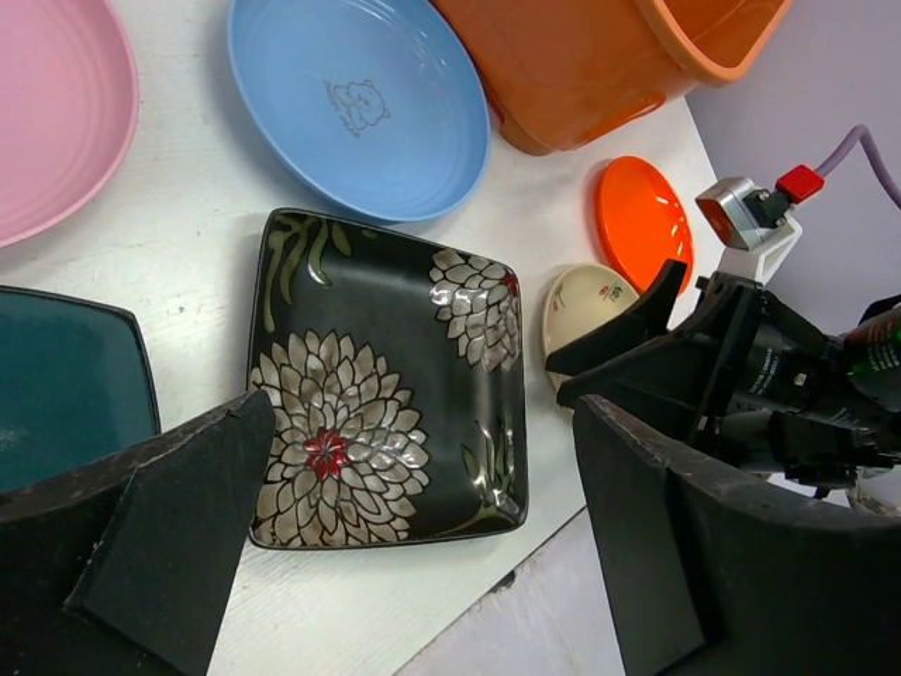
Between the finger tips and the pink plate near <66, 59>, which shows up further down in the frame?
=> the finger tips
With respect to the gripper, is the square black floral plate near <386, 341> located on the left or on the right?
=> left
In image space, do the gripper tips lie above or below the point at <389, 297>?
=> below
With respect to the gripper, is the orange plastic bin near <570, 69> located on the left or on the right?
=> right
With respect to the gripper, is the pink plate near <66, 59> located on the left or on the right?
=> left
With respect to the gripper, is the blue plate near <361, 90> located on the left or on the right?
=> left
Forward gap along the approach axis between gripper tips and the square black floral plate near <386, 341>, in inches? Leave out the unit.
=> 6
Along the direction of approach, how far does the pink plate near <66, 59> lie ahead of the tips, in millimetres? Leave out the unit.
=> 216
